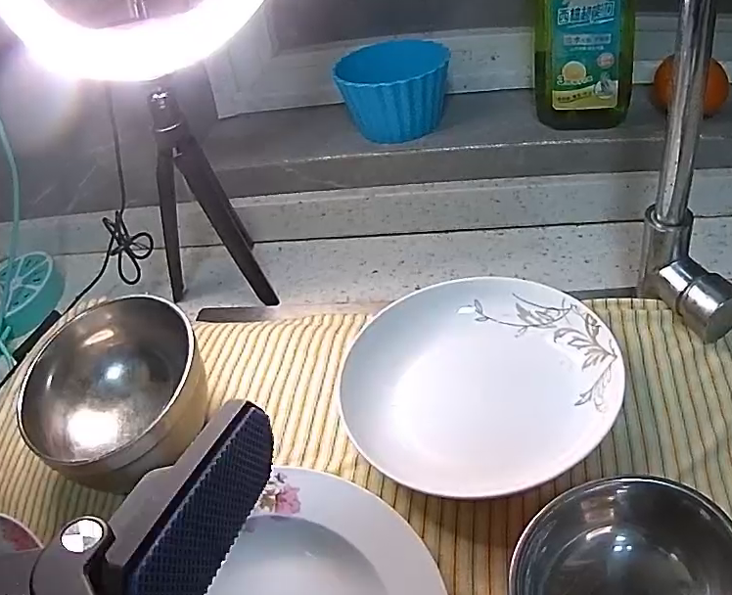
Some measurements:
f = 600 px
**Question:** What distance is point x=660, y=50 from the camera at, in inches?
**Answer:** 21.1in

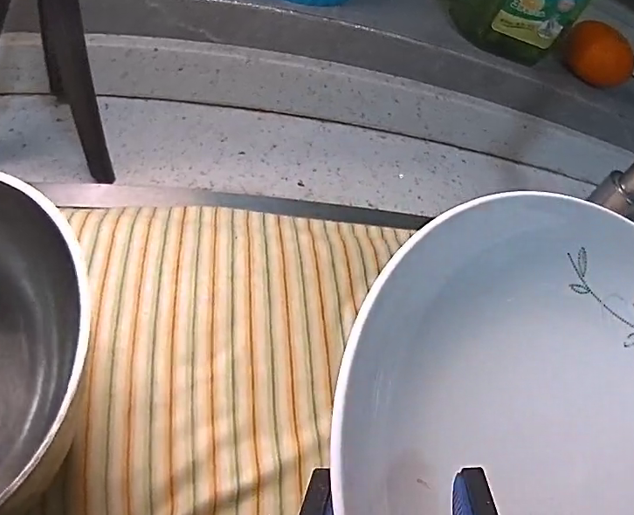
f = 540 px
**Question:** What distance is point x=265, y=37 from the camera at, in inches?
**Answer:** 14.6in

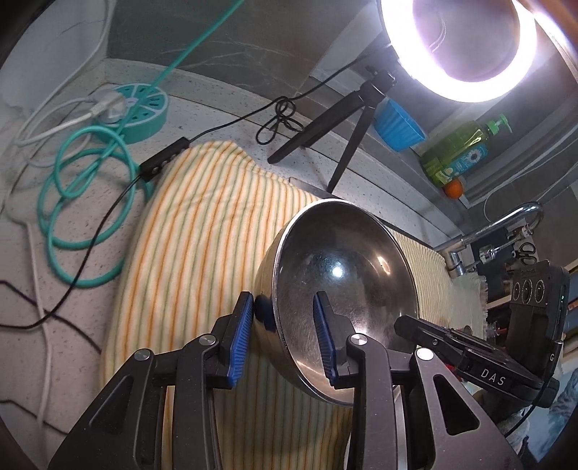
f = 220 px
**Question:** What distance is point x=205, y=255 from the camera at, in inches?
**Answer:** 7.1in

